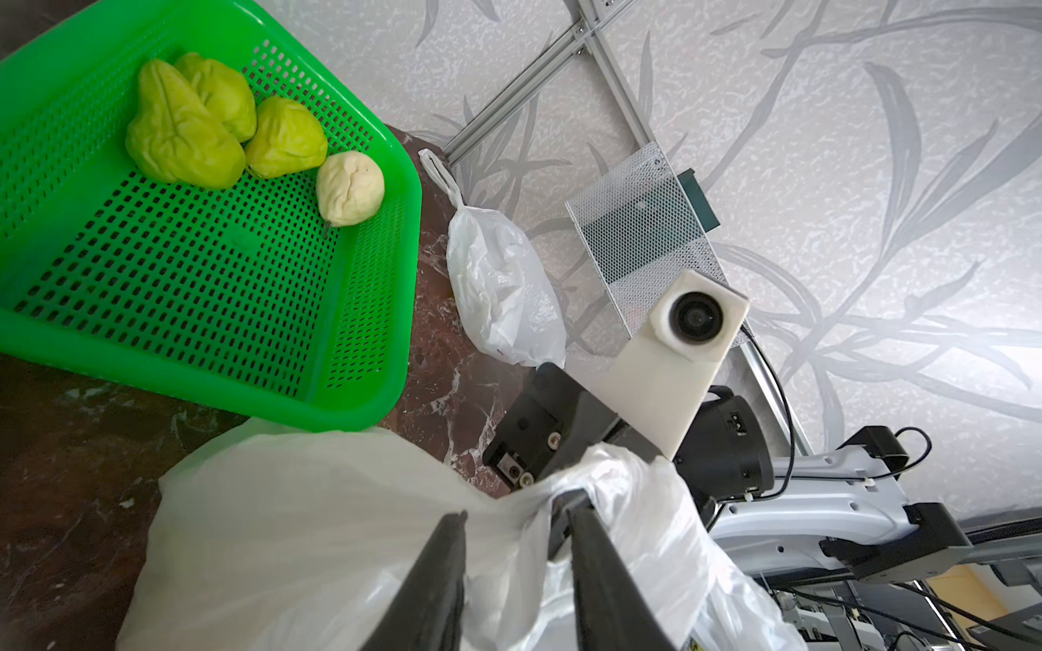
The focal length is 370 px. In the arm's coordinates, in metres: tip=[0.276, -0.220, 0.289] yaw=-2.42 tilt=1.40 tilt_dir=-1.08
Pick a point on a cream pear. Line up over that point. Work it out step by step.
Cream pear: at (349, 188)
Going straight down, the gripper lands at: (138, 645)
Error right in the picture ≈ -0.054 m (as if seen from straight overhead; perspective puts the point's pixel right of the landing spot)
Error up in the picture ≈ 0.376 m
Picture right, in the arm's axes = (cos(yaw), sin(yaw)) = (cos(-2.42), sin(-2.42)) = (-0.751, -0.661)
Picture up, in the arm's axes = (-sin(yaw), cos(yaw)) = (0.661, -0.751)
Move = error right × picture right + error up × picture up = -0.054 × (-0.751, -0.661) + 0.376 × (0.661, -0.751) = (0.289, -0.247) m
Goal = tip + move = (0.276, -0.220) + (0.289, -0.247) = (0.565, -0.467) m
Length of the move = √(0.289² + (-0.247)²) = 0.380 m
Lined up before moving (within 0.02 m)? 0.380 ≥ 0.02, so no
